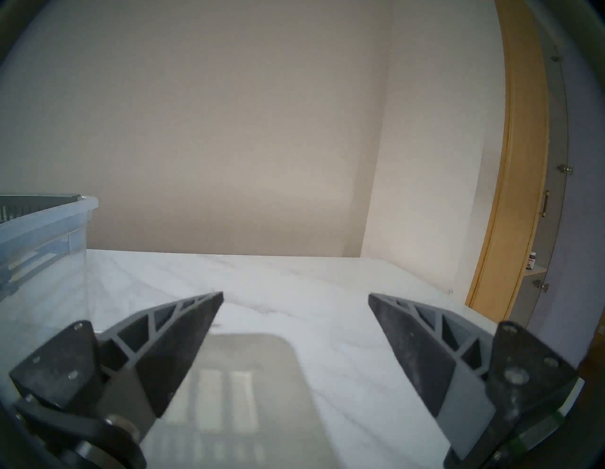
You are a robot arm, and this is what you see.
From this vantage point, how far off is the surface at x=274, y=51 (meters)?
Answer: 0.864 m.
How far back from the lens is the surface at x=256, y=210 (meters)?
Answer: 1.006 m.
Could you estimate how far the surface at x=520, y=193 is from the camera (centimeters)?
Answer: 71.5 cm.
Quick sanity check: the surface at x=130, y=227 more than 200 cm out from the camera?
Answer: No.
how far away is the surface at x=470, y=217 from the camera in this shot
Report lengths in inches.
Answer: 26.0 in.
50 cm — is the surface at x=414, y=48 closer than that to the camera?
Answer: No.
